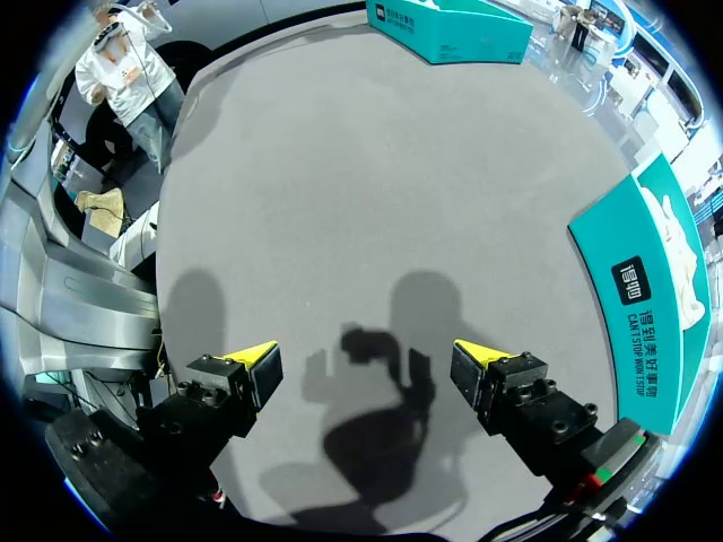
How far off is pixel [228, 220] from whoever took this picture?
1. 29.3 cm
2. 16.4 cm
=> 1
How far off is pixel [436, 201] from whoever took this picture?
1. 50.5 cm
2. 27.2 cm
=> 2
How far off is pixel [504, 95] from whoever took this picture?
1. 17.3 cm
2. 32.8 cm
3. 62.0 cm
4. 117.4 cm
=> 2
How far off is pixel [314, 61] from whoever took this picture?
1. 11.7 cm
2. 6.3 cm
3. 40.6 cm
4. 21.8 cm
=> 3
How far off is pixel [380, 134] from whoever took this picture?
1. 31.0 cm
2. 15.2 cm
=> 1
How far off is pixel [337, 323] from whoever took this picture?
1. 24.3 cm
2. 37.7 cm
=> 1
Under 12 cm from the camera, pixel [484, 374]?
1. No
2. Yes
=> 2
